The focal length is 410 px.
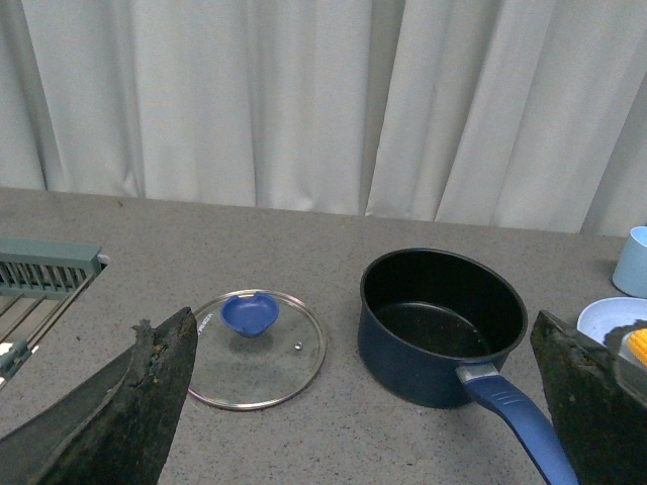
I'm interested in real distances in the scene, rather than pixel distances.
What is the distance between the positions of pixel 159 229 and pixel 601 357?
0.66m

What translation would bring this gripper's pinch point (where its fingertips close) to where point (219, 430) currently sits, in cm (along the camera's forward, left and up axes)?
(26.9, 10.5, -15.0)

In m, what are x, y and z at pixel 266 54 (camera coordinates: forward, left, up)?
(0.595, 0.084, 0.289)

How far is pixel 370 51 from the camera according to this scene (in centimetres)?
58.3

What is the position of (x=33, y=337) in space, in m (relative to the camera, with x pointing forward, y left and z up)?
(0.526, 0.380, -0.117)

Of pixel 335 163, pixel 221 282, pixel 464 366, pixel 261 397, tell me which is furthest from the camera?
pixel 335 163

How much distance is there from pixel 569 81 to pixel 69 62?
747mm

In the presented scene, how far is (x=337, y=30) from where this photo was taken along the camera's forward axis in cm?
55.8

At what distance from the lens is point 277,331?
18.78 inches

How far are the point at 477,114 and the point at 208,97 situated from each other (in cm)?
41.1

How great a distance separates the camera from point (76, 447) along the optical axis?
59mm

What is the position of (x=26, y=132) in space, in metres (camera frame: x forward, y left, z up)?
(0.689, 0.511, 0.200)

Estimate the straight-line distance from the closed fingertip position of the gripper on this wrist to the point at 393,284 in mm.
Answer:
406

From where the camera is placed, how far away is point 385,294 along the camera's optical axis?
500 millimetres

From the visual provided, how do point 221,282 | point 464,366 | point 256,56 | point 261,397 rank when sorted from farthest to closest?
point 256,56, point 221,282, point 261,397, point 464,366

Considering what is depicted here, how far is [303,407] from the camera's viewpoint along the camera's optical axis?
1.303 feet

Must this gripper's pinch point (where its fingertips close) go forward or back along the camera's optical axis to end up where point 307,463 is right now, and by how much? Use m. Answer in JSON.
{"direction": "forward", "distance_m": 0.249}

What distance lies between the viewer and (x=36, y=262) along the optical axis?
0.58 m

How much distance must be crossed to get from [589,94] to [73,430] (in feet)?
2.41

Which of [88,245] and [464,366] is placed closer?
[464,366]

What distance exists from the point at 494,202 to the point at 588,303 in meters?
0.22

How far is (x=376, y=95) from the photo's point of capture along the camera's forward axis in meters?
0.62

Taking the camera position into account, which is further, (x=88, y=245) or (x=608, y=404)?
(x=88, y=245)

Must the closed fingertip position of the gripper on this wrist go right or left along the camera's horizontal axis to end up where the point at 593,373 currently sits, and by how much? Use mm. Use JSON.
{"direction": "right", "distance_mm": 42}

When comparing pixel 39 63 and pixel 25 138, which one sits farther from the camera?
pixel 25 138

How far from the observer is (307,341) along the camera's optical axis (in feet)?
1.54

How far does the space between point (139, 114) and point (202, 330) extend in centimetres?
39.6
